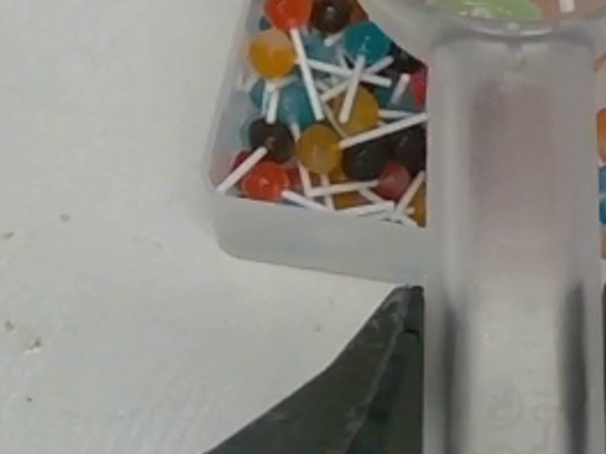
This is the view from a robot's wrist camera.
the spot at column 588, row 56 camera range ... 14.2cm
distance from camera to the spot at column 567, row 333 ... 13.1cm
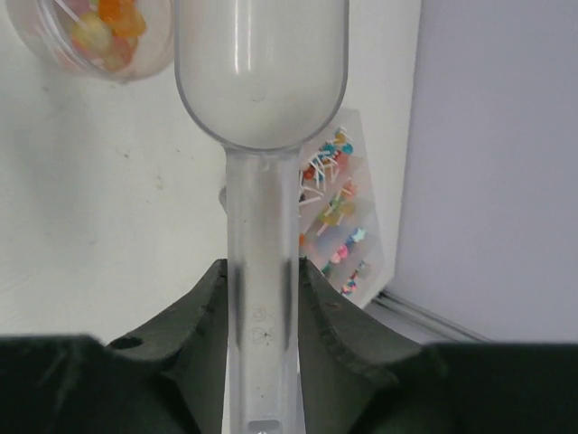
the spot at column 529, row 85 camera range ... 51.0cm
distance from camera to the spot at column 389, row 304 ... 80.7cm
